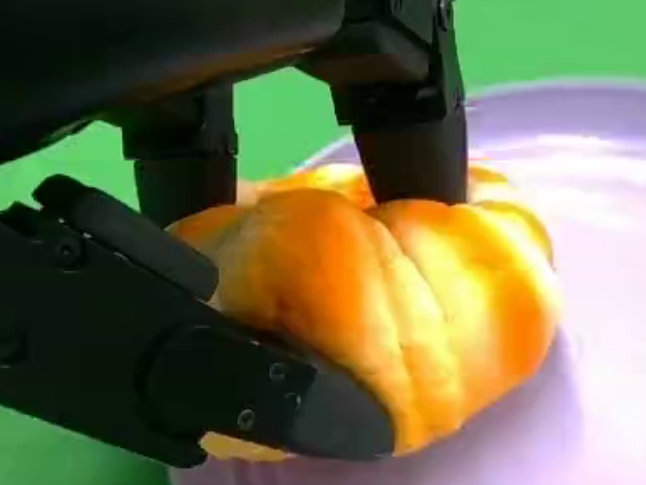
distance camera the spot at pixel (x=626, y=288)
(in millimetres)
198 millimetres
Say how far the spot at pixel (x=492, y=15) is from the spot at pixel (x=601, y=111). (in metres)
0.172 metres
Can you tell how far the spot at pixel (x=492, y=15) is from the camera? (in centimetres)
39.9 centimetres
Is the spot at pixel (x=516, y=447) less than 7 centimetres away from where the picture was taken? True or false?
false
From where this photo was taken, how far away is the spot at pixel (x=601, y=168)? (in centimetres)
24.1 centimetres
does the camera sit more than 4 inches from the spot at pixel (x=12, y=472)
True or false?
true
